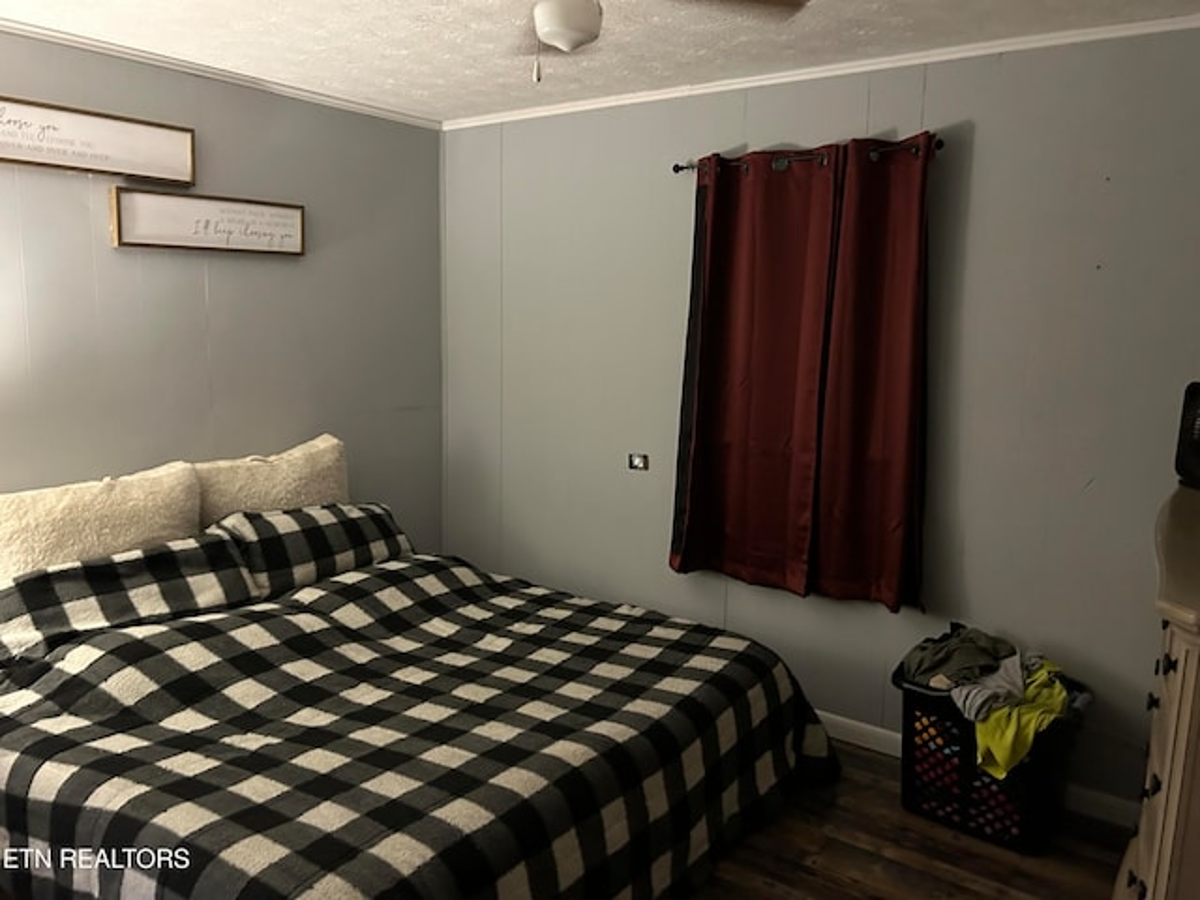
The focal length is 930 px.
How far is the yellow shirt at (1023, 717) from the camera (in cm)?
259.2
